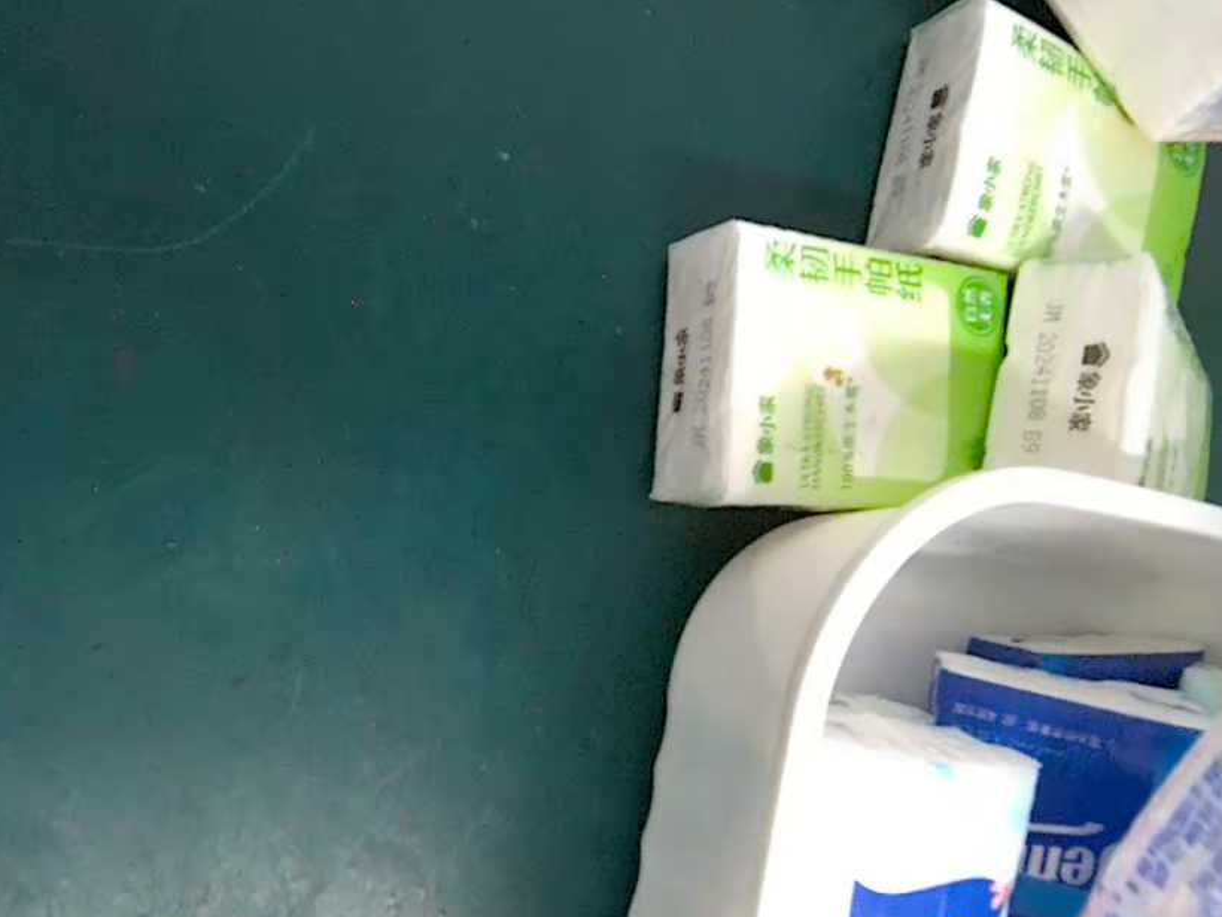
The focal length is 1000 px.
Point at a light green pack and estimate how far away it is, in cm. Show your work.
Pixel: (827, 343)
Edges: (664, 359), (992, 383)
Apparent size = √((992 − 664)² + (383 − 359)²) = 329 px
Physical size ≈ 7.2 cm
Distance = focal length × physical size / apparent size = 1000 × 7.2 / 329 = 21.9 cm
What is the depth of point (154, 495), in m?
0.188
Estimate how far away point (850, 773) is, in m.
0.171
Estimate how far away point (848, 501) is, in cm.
20.8
